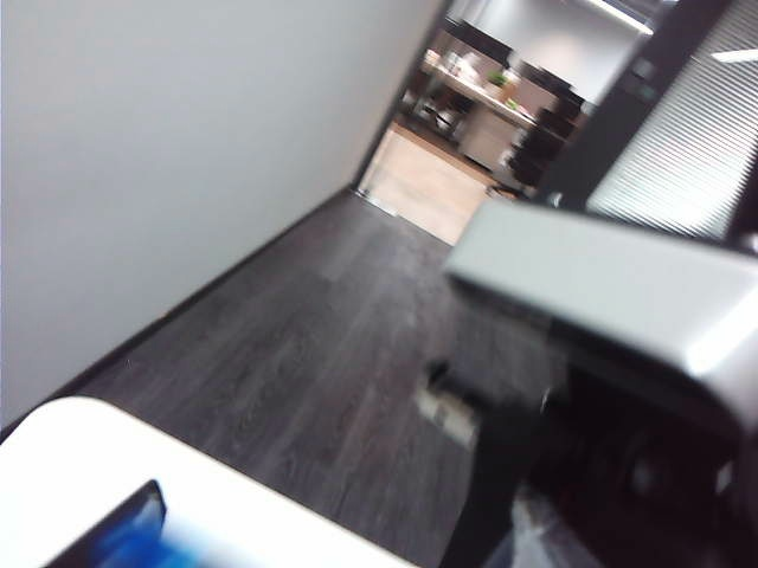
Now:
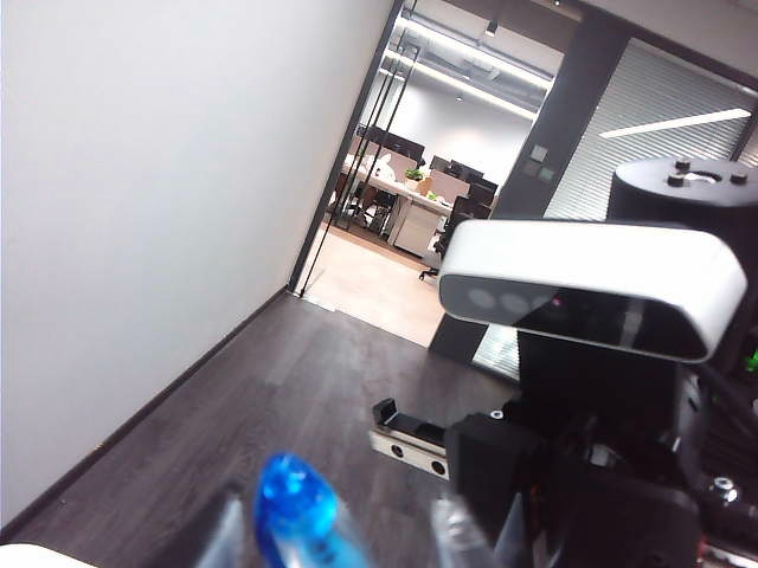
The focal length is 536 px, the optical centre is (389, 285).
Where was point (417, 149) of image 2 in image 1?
[503, 51]
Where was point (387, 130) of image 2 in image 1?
[475, 26]
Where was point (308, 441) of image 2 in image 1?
[357, 339]
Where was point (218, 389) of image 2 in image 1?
[276, 277]
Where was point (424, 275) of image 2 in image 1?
[490, 189]
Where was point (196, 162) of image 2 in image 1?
[274, 38]
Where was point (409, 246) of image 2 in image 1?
[479, 157]
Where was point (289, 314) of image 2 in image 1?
[351, 213]
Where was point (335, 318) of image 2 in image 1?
[395, 223]
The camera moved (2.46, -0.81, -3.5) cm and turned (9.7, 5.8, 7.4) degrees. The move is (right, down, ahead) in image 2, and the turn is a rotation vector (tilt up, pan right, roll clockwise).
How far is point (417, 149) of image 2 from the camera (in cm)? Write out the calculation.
Match in image 1: (503, 51)
Lens distortion: small
Corrected for the turn = (503, 51) rotated by (-9.7, -5.8, -7.4) degrees = (419, 146)
Disparity in y = 146 - 149 = -3 px, too small to triangulate
Estimated depth ≈ 472.9 cm
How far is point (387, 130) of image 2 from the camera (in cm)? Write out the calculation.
Match in image 1: (475, 26)
Lens distortion: small
Corrected for the turn = (475, 26) rotated by (-9.7, -5.8, -7.4) degrees = (390, 127)
Disparity in x = 390 - 387 = 3 px, too small to triangulate
Estimated depth ≈ 466.6 cm
